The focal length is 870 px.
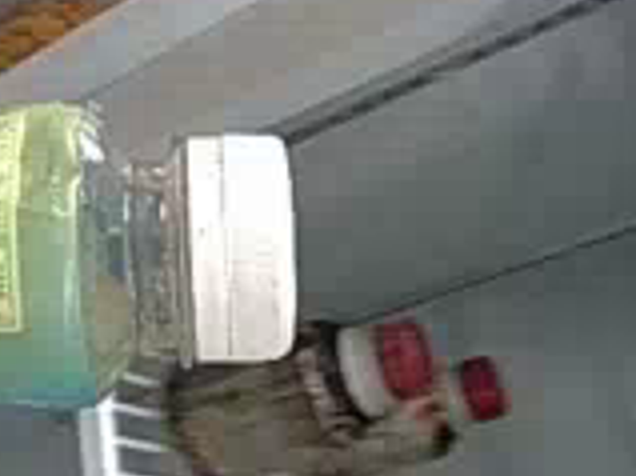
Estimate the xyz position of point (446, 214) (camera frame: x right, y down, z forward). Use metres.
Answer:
(0.076, -0.014, 0.553)

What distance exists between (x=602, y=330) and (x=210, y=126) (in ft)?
1.19

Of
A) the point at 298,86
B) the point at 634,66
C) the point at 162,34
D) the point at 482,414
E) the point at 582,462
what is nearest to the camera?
the point at 162,34

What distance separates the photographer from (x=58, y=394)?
13.7cm

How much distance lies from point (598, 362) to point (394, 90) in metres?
0.32

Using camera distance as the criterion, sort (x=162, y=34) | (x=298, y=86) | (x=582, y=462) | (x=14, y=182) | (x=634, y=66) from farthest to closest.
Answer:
(x=582, y=462) > (x=634, y=66) > (x=298, y=86) > (x=162, y=34) > (x=14, y=182)

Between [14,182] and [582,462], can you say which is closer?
[14,182]

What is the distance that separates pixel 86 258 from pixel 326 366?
10.80 inches

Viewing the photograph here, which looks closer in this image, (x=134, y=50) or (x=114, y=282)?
(x=114, y=282)

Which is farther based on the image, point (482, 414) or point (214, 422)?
point (482, 414)

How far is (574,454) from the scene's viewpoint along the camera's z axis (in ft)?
2.08

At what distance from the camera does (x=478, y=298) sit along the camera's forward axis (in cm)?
68.0

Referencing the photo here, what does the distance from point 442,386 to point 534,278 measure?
0.599 feet

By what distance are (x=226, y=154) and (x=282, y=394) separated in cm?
26.6

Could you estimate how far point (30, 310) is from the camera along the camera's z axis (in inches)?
5.02

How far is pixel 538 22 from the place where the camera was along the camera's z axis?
393 millimetres

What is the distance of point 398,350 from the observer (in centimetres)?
39.8

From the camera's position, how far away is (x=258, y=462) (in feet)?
1.37

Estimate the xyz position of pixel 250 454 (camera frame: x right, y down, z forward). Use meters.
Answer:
(-0.034, 0.104, 0.416)

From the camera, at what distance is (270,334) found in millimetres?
149

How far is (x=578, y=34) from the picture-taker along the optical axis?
40.7 cm

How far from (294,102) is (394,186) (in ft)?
0.38

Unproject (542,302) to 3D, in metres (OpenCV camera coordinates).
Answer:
(0.160, 0.047, 0.664)
